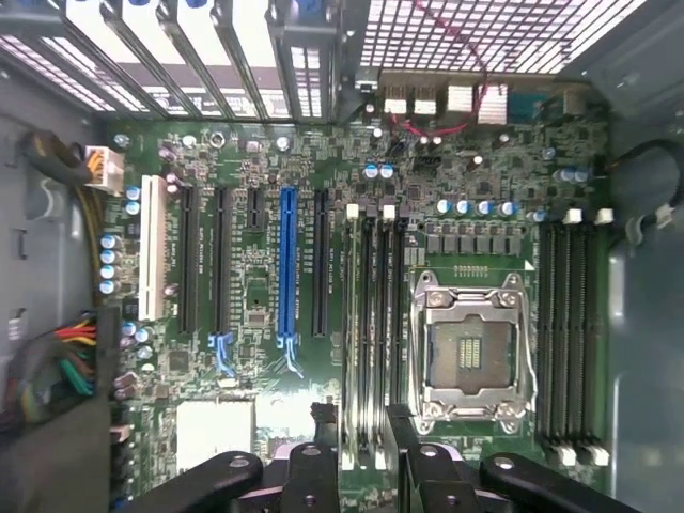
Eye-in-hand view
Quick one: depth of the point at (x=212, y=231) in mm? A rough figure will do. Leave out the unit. 262
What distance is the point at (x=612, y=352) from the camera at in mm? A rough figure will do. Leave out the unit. 268
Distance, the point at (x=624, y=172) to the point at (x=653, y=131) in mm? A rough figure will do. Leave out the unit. 31
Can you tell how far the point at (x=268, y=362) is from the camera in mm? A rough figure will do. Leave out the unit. 263
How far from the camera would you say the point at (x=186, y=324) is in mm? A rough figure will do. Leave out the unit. 253
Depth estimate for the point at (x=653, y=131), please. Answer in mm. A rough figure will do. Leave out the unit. 232
